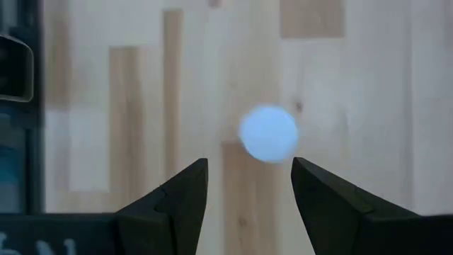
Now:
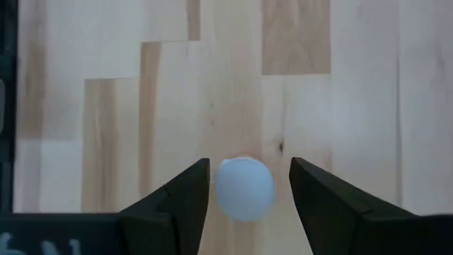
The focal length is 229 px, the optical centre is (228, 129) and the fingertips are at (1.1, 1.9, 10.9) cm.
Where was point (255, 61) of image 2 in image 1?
[272, 26]
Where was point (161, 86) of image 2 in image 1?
[183, 52]
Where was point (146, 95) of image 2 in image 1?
[169, 62]
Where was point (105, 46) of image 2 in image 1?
[126, 13]
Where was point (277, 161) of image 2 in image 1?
[295, 119]
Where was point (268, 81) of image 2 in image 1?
[285, 45]
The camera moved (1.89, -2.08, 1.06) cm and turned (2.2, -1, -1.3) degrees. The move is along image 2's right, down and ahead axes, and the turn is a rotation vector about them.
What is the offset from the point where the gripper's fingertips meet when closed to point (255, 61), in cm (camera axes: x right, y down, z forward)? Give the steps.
In image 1: (272, 26)
Lens distortion: small
Corrected for the turn = (272, 26) rotated by (-2.2, 1, 1.3) degrees = (278, 37)
Shift in y = 37 − 61 = -24 px
Pixels from centre = 37 − 129 = -92 px
Depth = (focal length × move down − pixels from centre × move ahead) / shift = (229 × (-2.08) − (-92) × 1.06) / (-24) = (-476.32 − (-97.52)) / (-24) = -378.8 / (-24) = 15.8 cm
Right of the camera = (x − centre x) × depth / focal length = (255 − 228) × 15.8 / 229 = 1.9 cm
Down from the camera = (y − centre y) × depth / focal length = (61 − 129) × 15.8 / 229 = -4.7 cm
From the fingertips = (right, down, depth) − fingertips = (1.9, -4.7, 15.8) − (1.1, 1.9, 10.9) = (0.8, -6.6, 4.9) cm
Between the fingers? no
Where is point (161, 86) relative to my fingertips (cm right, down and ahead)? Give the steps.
In image 1: (183, 52)
Lens distortion: small
Corrected for the turn = (183, 52) rotated by (-2.2, 1, 1.3) degrees = (189, 61)
Shift in x = 189 − 161 = 28 px
Pixels from centre = 189 − 228 = -39 px
Depth = (focal length × move right − pixels from centre × move ahead) / shift = (229 × 1.89 − (-39) × 1.06) / 28 = (432.81 − (-41.34)) / 28 = 474.15 / 28 = 16.9 cm
Right of the camera = (x − centre x) × depth / focal length = (161 − 228) × 16.9 / 229 = -4.9 cm
Down from the camera = (y − centre y) × depth / focal length = (86 − 129) × 16.9 / 229 = -3.2 cm
From the fingertips = (right, down, depth) − fingertips = (-4.9, -3.2, 16.9) − (1.1, 1.9, 10.9) = (-6.0, -5.1, 6.0) cm
Between the fingers? no
